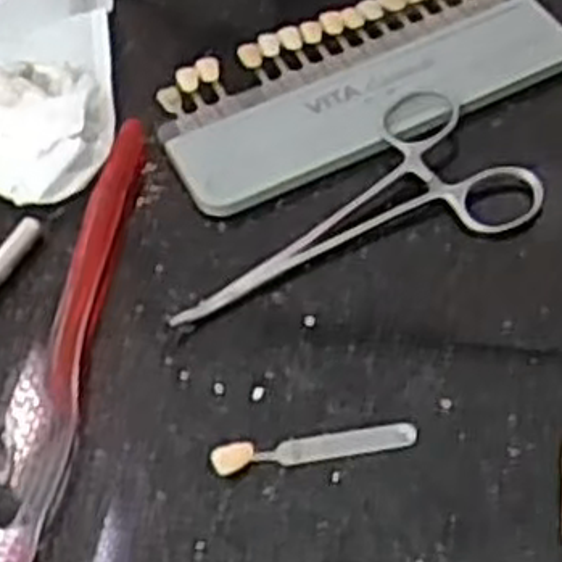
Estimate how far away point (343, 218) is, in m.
0.376
